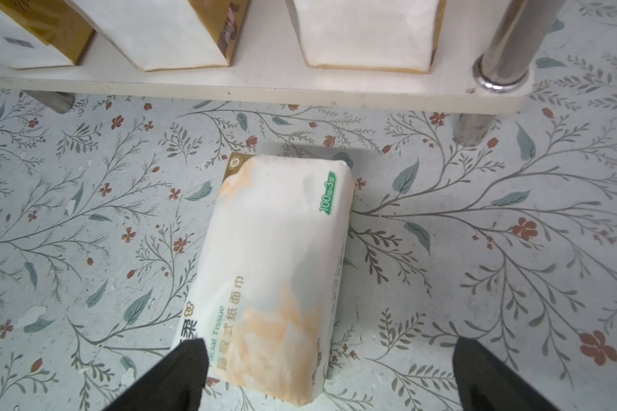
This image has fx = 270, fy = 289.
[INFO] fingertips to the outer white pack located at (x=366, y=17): 15.8 centimetres
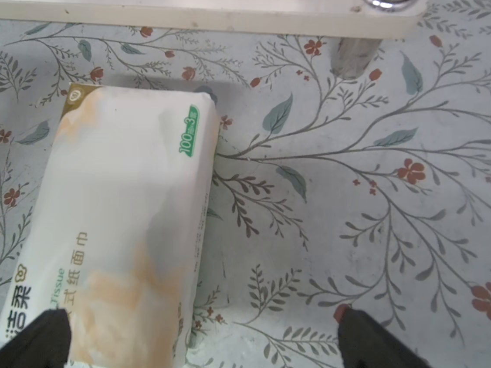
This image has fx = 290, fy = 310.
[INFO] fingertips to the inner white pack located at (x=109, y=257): 6.4 centimetres
